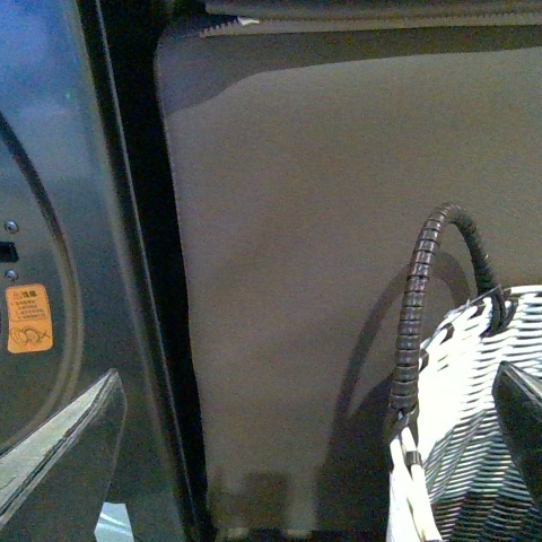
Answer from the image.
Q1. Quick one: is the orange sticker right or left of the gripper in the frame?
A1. left

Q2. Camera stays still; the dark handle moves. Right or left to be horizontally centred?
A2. left

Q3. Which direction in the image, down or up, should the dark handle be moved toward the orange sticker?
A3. down

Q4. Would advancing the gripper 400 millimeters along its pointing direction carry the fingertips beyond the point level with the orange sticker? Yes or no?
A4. Yes

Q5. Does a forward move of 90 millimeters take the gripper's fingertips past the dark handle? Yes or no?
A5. No

